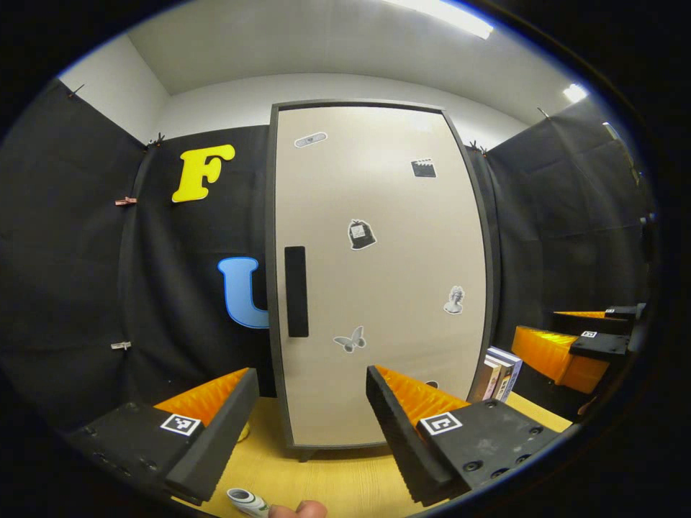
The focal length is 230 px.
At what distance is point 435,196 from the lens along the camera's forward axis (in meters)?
0.362

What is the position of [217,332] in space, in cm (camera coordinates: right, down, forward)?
(-47.1, 32.0, 72.7)

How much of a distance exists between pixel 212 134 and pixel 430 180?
3.465 ft

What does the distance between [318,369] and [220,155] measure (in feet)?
3.331

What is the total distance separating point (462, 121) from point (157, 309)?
6.960ft

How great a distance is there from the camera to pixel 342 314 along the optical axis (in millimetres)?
343

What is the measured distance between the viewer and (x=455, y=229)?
0.358 m

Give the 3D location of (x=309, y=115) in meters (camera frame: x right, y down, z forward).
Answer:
(-0.060, -0.328, 0.374)

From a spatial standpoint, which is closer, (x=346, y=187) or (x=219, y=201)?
(x=346, y=187)

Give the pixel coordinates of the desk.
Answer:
[327, 482]

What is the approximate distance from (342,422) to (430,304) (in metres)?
0.295

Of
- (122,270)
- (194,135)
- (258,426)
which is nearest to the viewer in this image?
(258,426)

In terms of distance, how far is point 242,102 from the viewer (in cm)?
90.2

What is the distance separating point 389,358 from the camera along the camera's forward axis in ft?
1.115

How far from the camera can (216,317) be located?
73.5 cm

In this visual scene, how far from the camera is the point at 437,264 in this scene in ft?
1.158

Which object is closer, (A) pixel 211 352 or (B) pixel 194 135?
(A) pixel 211 352

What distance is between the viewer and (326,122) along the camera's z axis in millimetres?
373
